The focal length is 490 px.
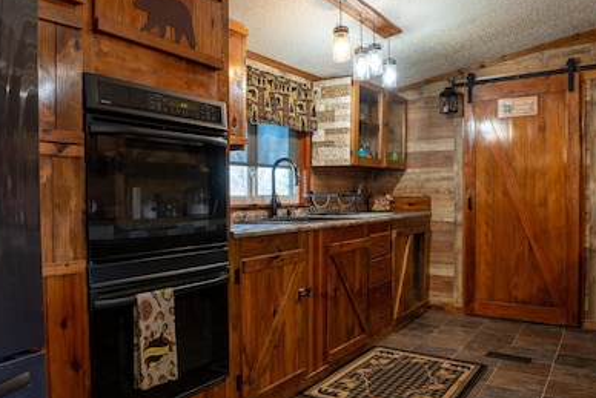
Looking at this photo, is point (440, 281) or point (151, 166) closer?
point (151, 166)

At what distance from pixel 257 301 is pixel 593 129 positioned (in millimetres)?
3409

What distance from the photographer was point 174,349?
1950 millimetres

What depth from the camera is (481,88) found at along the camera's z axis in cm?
469

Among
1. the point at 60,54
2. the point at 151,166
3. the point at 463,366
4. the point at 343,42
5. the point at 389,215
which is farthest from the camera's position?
the point at 389,215

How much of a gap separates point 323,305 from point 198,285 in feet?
3.76

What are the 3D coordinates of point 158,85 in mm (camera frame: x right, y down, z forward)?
(-585, -475, 2005)

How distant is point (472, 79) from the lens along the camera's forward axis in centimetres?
470

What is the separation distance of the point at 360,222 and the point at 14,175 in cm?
252

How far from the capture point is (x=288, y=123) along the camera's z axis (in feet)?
12.8

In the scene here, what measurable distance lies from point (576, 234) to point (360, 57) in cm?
262

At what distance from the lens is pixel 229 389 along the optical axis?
2316mm

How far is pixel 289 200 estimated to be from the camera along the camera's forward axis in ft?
13.5

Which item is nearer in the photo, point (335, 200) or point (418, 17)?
point (418, 17)

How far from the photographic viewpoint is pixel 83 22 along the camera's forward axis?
1.69 metres

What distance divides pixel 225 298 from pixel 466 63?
11.3 feet

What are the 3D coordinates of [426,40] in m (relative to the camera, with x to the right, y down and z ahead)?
(0.98, -1.22, 3.94)

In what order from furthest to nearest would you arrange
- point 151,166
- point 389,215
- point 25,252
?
1. point 389,215
2. point 151,166
3. point 25,252

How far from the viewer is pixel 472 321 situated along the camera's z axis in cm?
453

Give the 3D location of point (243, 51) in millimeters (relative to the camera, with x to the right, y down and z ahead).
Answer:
(-318, -838, 2780)

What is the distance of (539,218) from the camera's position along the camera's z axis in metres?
4.47

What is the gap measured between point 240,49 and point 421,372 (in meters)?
2.29

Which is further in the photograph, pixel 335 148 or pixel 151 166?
pixel 335 148
